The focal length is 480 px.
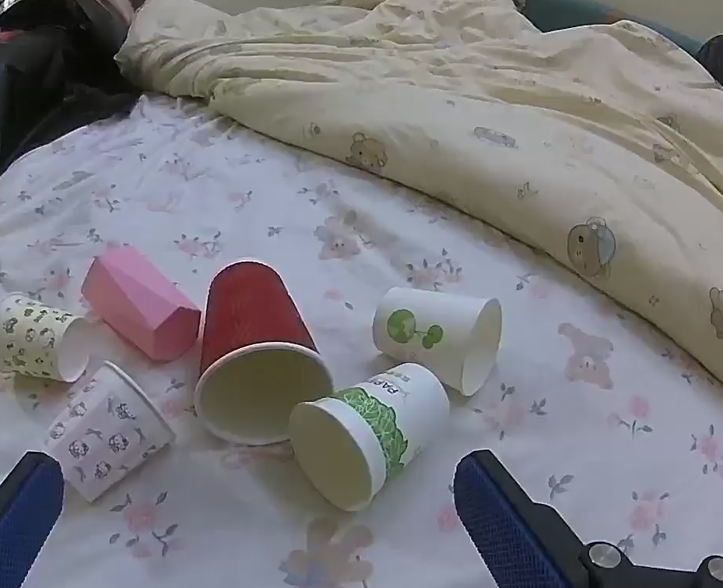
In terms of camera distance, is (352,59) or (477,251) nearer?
(477,251)

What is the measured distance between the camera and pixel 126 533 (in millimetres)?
241

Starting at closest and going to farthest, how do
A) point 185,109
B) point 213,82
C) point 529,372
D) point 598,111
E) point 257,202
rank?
point 529,372 < point 257,202 < point 598,111 < point 213,82 < point 185,109

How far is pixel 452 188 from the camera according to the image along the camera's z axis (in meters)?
0.498

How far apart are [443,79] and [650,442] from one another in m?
0.649

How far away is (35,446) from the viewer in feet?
0.891

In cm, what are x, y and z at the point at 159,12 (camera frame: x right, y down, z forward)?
(-48.3, -75.4, 102.0)

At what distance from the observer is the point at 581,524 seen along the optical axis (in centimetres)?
25.4

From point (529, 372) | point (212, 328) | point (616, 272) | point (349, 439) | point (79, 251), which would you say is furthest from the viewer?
point (79, 251)

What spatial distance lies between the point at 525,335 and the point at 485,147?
0.714 ft

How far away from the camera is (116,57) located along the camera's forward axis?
37.76 inches

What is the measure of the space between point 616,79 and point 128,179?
0.790 meters

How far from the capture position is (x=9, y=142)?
58.3 centimetres

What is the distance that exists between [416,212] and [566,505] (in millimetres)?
337

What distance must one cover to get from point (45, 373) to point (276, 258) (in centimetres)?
24.5

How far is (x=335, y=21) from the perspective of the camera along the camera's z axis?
1.111 metres

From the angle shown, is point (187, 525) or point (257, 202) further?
point (257, 202)

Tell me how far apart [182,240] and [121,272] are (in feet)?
0.469

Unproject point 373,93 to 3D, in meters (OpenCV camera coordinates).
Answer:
(0.025, -0.264, 0.599)

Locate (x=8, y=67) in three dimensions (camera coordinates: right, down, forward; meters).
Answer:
(-0.553, -0.393, 0.566)

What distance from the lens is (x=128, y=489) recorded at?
265 mm

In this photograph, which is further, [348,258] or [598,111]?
[598,111]

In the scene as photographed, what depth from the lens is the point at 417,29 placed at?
1.037 m
